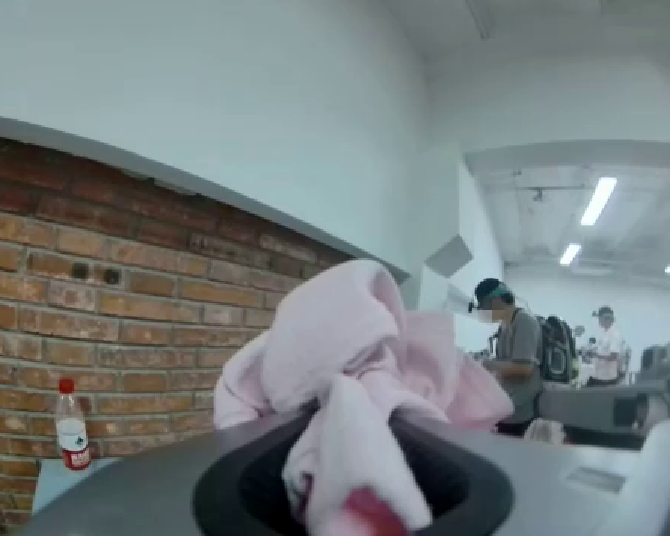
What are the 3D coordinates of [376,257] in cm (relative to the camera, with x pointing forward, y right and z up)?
(85.9, 15.7, 4.2)

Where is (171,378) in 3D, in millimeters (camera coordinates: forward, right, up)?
(457, -411, -261)

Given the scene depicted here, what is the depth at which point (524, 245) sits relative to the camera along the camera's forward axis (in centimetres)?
386.4

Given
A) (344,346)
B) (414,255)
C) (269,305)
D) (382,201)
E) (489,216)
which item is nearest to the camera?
(344,346)

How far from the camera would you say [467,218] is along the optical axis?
1069 mm

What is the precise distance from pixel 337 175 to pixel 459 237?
0.654 metres

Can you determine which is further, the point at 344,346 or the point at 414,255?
the point at 414,255

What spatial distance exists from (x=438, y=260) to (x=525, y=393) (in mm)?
920

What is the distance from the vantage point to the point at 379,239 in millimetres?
872

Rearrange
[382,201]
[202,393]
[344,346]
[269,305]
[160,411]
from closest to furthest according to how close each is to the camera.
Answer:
[344,346]
[160,411]
[202,393]
[269,305]
[382,201]

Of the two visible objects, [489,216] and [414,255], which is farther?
[489,216]

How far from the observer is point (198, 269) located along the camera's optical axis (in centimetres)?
53.3

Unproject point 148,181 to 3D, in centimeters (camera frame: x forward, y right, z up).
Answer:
(44.4, -43.1, 21.2)

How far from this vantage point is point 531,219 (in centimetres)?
298.4

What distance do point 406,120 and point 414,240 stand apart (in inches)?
25.37

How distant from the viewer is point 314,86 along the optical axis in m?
0.631

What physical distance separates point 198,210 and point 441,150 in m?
1.174

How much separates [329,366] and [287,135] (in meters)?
0.627

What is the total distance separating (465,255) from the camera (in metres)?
1.158

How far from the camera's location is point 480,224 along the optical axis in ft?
8.469

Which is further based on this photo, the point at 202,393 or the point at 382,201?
the point at 382,201

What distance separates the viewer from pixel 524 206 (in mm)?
2741

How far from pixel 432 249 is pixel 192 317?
0.982m
